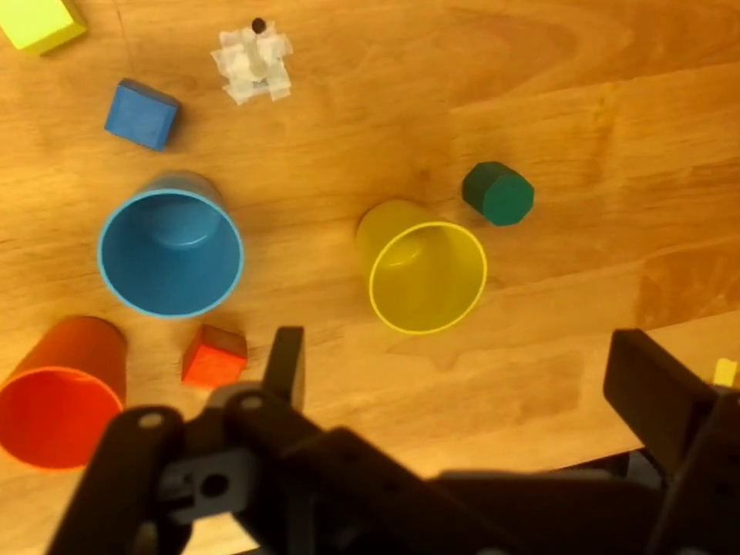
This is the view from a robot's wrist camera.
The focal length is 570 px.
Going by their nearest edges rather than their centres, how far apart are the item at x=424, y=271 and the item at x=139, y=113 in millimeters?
135
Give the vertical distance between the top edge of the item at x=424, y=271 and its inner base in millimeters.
83
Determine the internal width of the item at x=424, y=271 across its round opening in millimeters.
73
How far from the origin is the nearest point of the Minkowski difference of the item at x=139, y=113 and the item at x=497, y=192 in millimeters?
207
